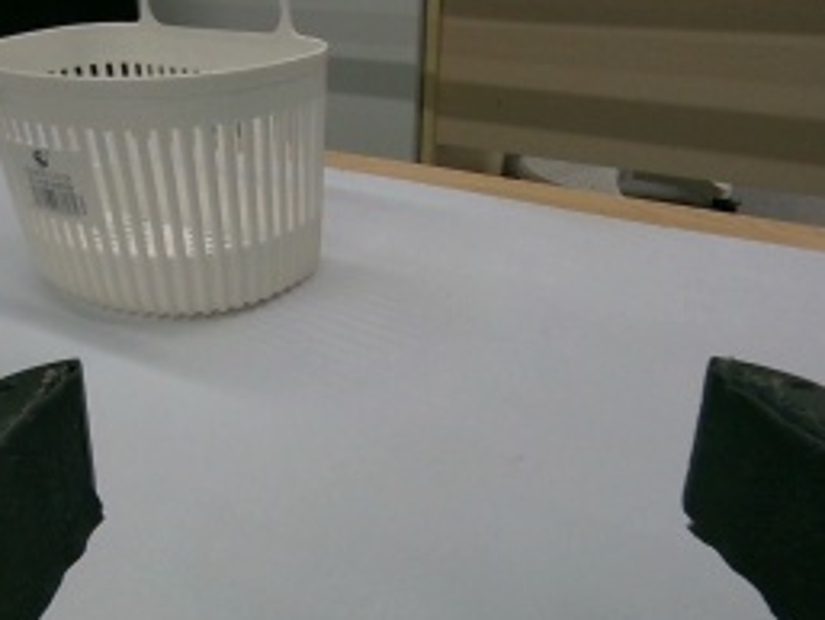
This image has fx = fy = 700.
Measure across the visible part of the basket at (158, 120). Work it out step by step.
Real size ≈ 13.8 cm
Edge pixels: (10, 194), (321, 93)
Apparent size = sqrt((321 - 10)^2 + (194 - 93)^2) = 327 px
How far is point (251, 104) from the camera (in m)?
0.26
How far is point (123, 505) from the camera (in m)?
0.21
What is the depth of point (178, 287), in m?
0.29
